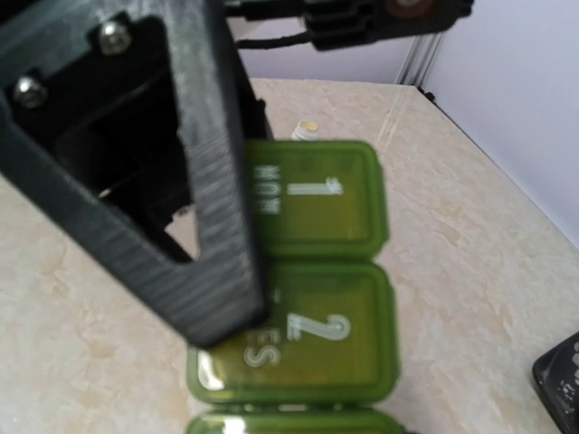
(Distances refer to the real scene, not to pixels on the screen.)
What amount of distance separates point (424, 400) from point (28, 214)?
0.361 m

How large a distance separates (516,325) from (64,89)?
1.457ft

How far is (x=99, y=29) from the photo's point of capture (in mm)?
85

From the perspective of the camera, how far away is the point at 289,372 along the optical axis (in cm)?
8.3

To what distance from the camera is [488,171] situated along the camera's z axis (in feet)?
2.053

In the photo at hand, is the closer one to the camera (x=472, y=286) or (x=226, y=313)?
(x=226, y=313)

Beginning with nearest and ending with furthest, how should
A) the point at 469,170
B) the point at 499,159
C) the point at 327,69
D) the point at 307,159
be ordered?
the point at 307,159, the point at 469,170, the point at 499,159, the point at 327,69

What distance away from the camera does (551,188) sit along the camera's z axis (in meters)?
0.602

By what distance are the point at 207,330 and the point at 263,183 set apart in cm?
3.4

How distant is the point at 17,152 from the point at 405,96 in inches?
28.80

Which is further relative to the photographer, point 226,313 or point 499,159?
point 499,159

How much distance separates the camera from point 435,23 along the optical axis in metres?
0.139

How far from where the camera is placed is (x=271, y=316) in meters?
0.086

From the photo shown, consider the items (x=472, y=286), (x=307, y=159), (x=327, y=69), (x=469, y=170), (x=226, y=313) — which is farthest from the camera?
(x=327, y=69)

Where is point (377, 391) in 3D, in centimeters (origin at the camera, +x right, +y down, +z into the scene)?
(1.7, 3.3, 8.2)

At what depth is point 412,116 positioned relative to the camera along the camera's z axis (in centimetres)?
69.0

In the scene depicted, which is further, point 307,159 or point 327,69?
point 327,69

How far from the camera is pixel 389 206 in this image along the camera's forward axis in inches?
19.78

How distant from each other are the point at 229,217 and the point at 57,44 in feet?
0.165

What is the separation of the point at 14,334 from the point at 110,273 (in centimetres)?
27.0

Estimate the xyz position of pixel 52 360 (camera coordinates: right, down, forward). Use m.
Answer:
(-0.156, 0.096, 0.284)

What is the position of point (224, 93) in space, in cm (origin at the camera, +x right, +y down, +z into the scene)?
(-1.1, -2.3, 8.5)

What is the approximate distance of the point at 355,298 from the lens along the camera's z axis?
0.089 metres
